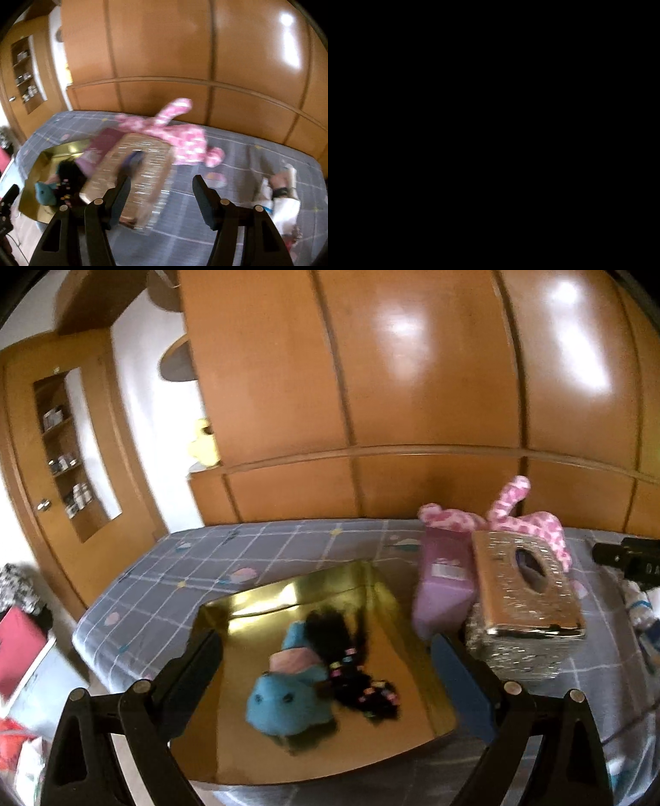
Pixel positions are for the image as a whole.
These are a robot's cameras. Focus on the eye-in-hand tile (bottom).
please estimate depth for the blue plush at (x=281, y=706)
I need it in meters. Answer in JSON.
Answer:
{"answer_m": 0.212}
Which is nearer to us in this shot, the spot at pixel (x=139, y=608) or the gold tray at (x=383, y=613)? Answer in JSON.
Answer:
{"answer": "gold tray at (x=383, y=613)"}
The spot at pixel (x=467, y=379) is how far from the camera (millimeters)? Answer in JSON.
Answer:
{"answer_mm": 412}
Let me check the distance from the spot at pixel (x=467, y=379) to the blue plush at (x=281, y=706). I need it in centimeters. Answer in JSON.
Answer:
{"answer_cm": 61.7}
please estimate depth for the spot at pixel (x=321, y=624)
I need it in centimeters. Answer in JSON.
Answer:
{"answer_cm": 31.8}
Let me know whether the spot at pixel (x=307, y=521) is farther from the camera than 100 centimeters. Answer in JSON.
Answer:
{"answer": false}
